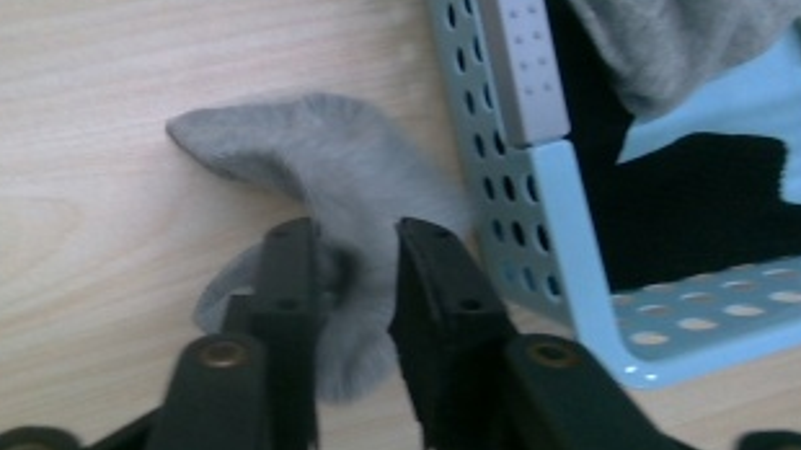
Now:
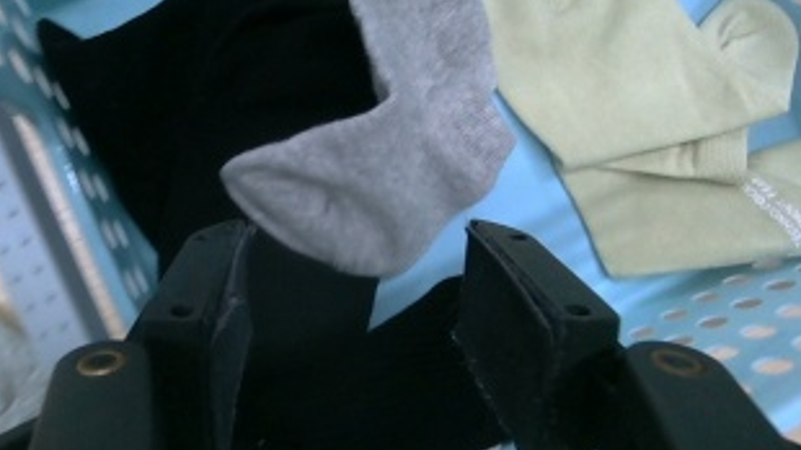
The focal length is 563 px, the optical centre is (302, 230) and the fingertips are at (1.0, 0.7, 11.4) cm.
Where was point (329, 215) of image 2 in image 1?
[663, 19]
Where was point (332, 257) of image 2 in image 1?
[642, 66]
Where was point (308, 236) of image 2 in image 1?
[634, 39]
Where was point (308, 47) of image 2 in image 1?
out of view
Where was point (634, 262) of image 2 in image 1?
out of view
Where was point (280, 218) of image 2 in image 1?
[618, 15]
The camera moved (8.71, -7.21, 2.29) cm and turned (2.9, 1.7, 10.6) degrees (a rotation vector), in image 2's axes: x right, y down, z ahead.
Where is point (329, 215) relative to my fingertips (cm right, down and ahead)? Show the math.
In image 1: (663, 19)
Lens distortion: small
With the camera's turn undone = (663, 19) rotated by (-2.9, -1.7, -10.6) degrees = (593, -4)
Disparity in x = 593 - 329 = 264 px
Pixels from centre = 593 - 302 = 291 px
Depth = (focal length * move right - pixels from centre * move ahead) / disparity = (563 * 8.71 - 291 * 2.29) / 264 = (4903.73 - 666.39) / 264 = 4237.34 / 264 = 16.1 cm
Right of the camera = (x - centre x) * depth / focal length = (329 - 302) * 16.1 / 563 = 0.8 cm
Down from the camera = (y - centre y) * depth / focal length = (215 - 230) * 16.1 / 563 = -0.4 cm
Offset = (right, down, depth) - fingertips = (0.8, -0.4, 16.1) - (1.0, 0.7, 11.4) = (-0.2, -1.1, 4.7) cm
Between the fingers? no
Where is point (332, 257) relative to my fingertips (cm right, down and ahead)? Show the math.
In image 1: (642, 66)
Lens distortion: small
With the camera's turn undone = (642, 66) rotated by (-2.9, -1.7, -10.6) degrees = (583, 43)
Disparity in x = 583 - 332 = 251 px
Pixels from centre = 583 - 302 = 281 px
Depth = (focal length * move right - pixels from centre * move ahead) / disparity = (563 * 8.71 - 281 * 2.29) / 251 = (4903.73 - 643.49) / 251 = 4260.24 / 251 = 17.0 cm
Right of the camera = (x - centre x) * depth / focal length = (332 - 302) * 17.0 / 563 = 0.9 cm
Down from the camera = (y - centre y) * depth / focal length = (257 - 230) * 17.0 / 563 = 0.8 cm
Offset = (right, down, depth) - fingertips = (0.9, 0.8, 17.0) - (1.0, 0.7, 11.4) = (-0.1, 0.1, 5.6) cm
Between the fingers? no
